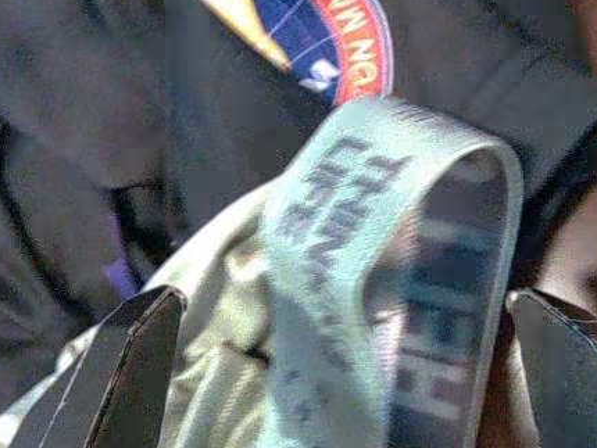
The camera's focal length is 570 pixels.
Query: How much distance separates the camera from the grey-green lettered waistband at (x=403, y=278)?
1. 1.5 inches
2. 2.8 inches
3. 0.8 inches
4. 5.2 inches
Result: 4
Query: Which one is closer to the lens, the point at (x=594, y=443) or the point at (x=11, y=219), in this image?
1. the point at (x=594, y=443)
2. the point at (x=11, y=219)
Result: 1
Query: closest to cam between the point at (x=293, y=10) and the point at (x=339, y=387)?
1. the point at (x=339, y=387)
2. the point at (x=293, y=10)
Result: 1
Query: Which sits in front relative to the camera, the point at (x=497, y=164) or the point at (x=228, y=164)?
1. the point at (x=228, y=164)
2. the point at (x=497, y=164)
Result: 2
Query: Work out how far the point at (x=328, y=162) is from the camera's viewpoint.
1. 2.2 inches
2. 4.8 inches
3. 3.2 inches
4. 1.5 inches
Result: 2
